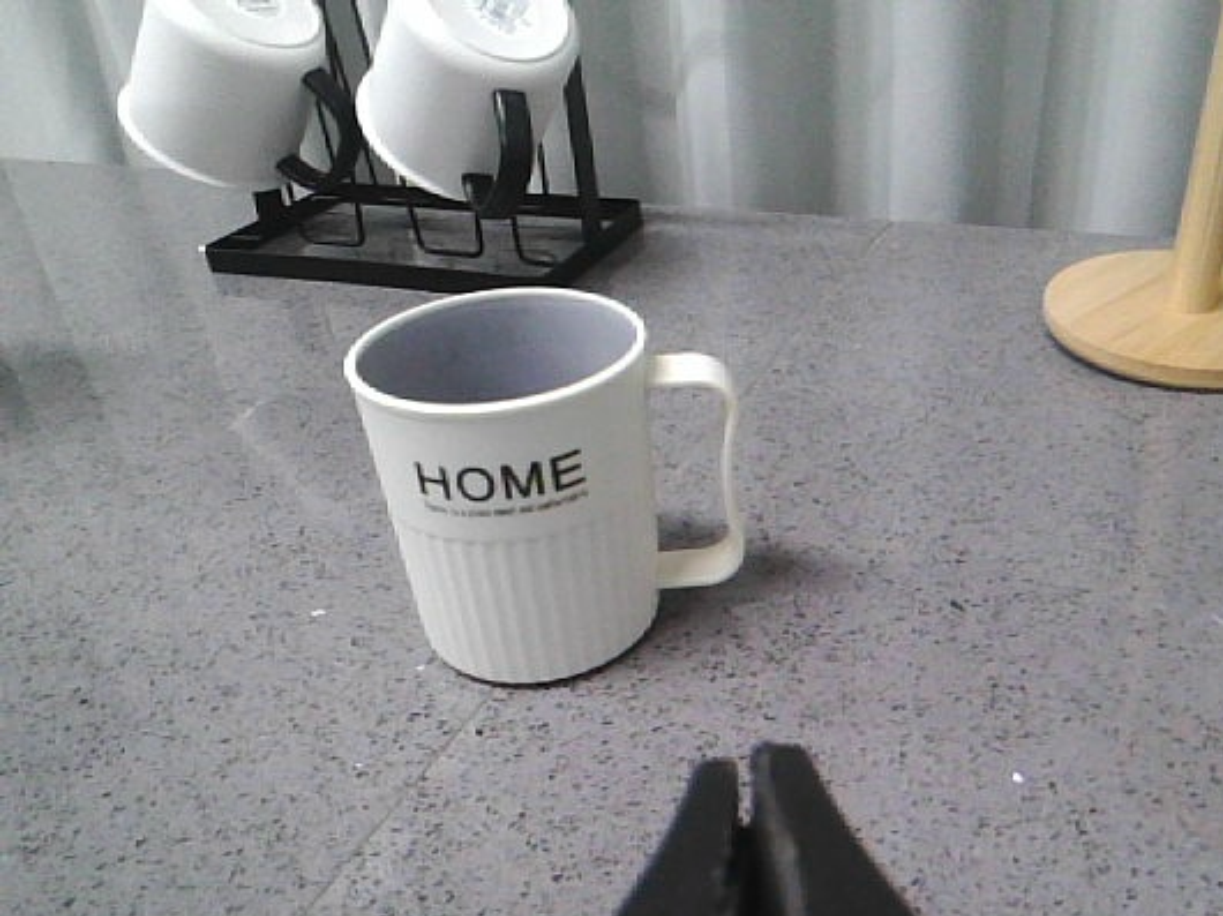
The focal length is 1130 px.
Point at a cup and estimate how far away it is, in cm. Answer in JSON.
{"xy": [561, 437], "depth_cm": 29.6}
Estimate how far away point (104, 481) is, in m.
0.466
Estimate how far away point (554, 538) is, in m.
0.312
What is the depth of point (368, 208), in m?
0.743
